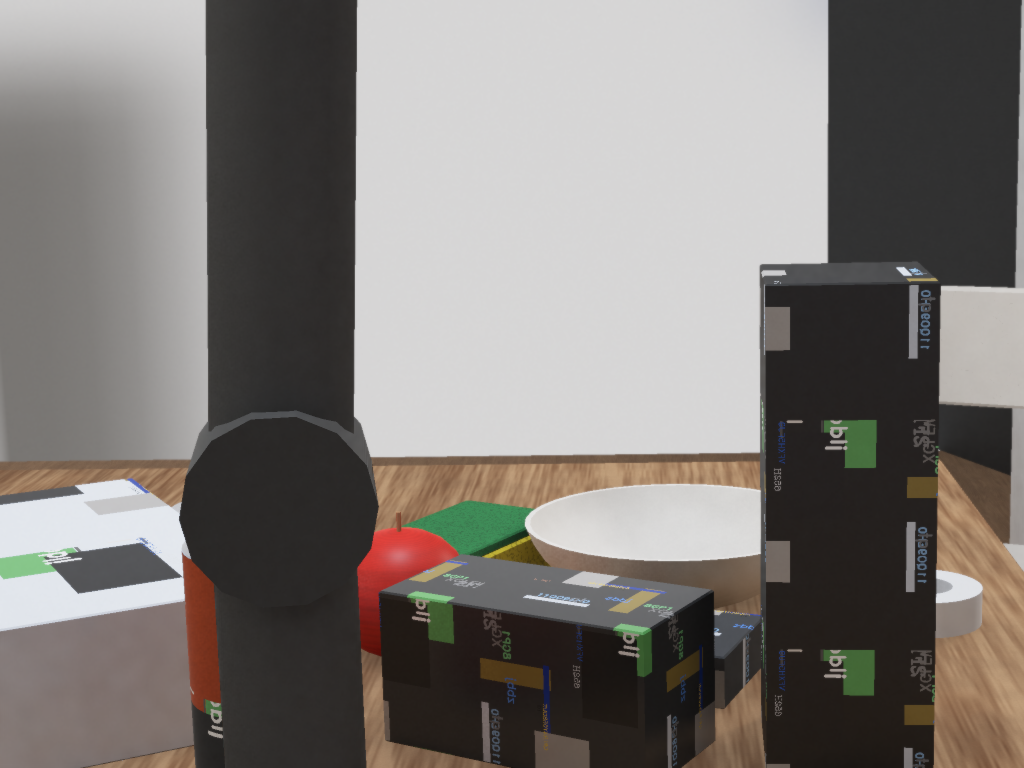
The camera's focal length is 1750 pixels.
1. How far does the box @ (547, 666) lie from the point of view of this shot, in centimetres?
73.8 cm
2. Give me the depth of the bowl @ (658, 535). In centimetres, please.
106.2 cm
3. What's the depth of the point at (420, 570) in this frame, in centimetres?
87.5 cm
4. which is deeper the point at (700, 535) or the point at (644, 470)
The point at (644, 470)
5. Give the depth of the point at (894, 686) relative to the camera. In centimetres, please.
72.5 cm
